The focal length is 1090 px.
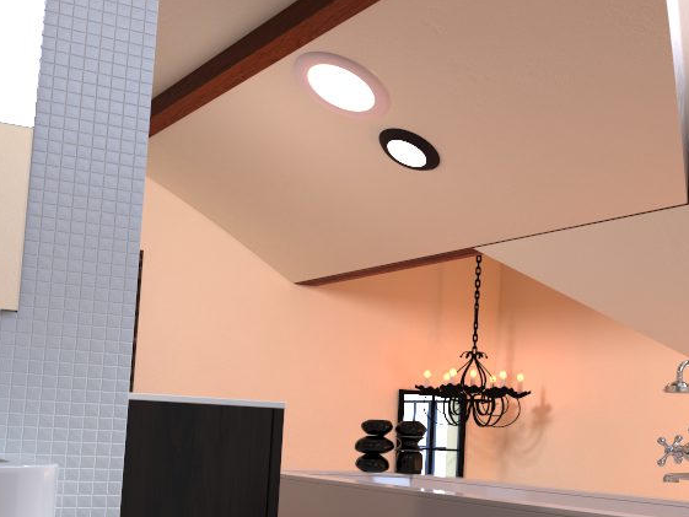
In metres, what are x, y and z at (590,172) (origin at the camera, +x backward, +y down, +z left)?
(-3.53, -0.27, -0.78)

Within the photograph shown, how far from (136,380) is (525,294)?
2255 mm

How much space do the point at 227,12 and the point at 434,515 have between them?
6.00ft

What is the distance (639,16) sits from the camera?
2.86 m

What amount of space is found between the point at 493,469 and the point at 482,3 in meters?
3.61

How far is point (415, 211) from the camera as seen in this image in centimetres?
432

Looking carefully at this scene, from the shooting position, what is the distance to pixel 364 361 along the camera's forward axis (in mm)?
5774

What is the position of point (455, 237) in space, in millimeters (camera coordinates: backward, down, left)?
(-4332, -80, -436)

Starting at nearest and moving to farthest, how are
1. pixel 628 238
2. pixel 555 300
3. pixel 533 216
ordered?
pixel 628 238
pixel 533 216
pixel 555 300

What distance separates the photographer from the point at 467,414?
5.68 metres

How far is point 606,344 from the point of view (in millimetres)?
5500

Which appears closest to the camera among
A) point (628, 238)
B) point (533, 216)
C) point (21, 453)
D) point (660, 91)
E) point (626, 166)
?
point (21, 453)

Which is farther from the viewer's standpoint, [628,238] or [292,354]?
[292,354]

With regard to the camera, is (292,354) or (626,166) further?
(292,354)

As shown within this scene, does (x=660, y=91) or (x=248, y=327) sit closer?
(x=660, y=91)

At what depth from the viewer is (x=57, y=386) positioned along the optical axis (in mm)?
1465

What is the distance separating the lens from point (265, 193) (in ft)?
15.9

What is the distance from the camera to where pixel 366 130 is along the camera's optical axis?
397 cm

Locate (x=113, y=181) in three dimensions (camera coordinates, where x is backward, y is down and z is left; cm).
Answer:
(-155, -11, 33)

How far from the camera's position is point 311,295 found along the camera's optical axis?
18.6 feet

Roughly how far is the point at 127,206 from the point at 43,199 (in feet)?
0.39

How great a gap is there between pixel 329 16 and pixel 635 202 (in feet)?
3.72

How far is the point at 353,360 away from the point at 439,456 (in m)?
0.76
